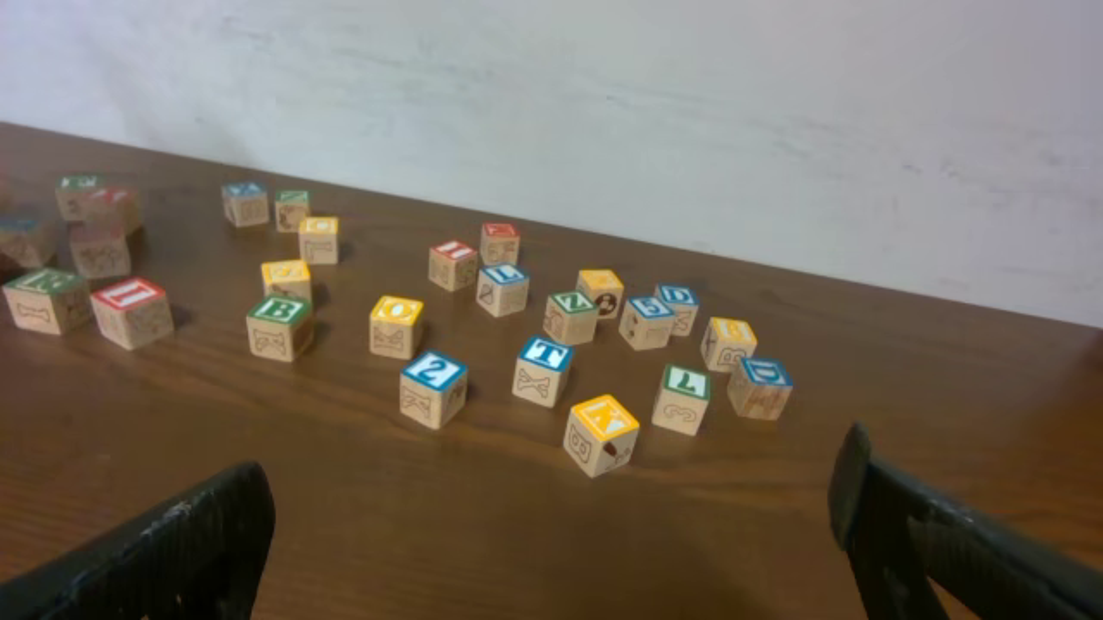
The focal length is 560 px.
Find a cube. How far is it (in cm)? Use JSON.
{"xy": [47, 293], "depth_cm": 33.9}
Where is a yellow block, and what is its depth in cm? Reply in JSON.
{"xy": [604, 414], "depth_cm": 31.5}
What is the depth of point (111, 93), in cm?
60.8
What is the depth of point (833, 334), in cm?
49.6
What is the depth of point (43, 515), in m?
0.252
